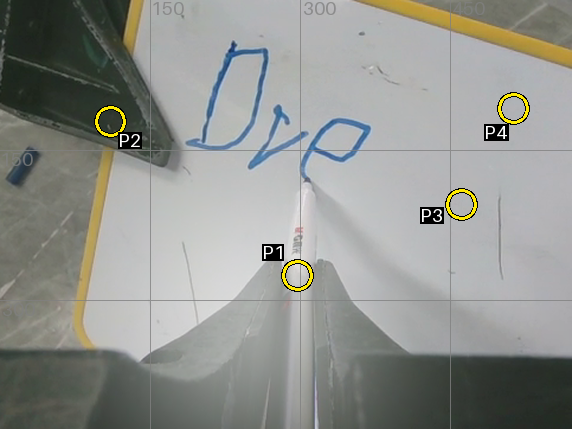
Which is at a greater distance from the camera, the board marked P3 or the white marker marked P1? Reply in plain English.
The board, by depth.
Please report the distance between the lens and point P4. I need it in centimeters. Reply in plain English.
Depth: 16.6 centimetres.
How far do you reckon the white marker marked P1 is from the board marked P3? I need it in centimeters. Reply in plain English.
Estimated: 8.2 centimetres.
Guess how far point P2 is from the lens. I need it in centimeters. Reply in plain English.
I'd estimate 21.0 centimetres.
